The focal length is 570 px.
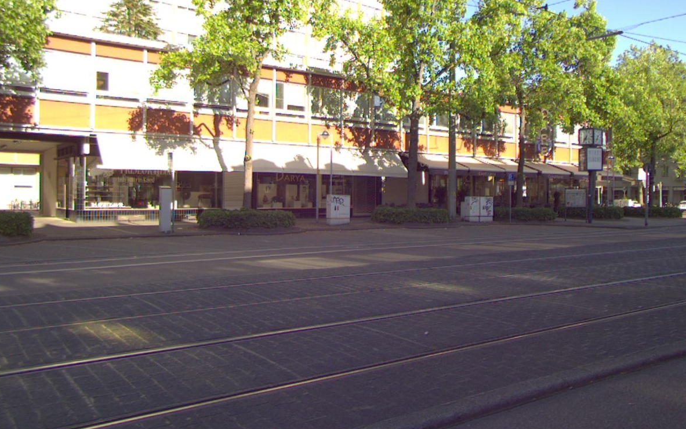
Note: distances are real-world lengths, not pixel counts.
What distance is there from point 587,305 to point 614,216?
3323 centimetres

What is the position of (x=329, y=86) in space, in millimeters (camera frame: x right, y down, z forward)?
(-785, -6989, 32003)

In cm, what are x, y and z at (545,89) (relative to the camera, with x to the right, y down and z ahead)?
(1225, -729, 3470)

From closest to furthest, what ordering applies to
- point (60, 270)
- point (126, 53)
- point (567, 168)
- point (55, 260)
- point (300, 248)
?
1. point (60, 270)
2. point (55, 260)
3. point (300, 248)
4. point (126, 53)
5. point (567, 168)

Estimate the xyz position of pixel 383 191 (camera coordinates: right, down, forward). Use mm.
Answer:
(2580, -1464, 36981)

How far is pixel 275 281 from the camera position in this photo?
8.90m

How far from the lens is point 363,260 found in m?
12.1

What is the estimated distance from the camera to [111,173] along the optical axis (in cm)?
2945

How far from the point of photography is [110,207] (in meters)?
26.8

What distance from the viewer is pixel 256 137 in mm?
29240

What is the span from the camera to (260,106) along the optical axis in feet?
96.2

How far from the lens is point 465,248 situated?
1594cm

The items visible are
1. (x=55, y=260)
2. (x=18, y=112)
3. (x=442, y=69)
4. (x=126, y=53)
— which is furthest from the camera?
(x=442, y=69)

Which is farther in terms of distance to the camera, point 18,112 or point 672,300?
point 18,112

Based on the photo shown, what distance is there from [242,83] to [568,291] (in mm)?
18731

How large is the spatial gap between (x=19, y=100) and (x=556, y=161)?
3657 cm

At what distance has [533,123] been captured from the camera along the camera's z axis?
141 feet

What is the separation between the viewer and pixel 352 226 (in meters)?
25.4

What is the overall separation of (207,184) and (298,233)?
426 inches

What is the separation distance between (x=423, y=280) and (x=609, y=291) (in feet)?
8.93

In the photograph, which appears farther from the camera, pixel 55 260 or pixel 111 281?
pixel 55 260

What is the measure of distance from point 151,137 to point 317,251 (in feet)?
46.2

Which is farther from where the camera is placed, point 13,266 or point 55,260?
point 55,260
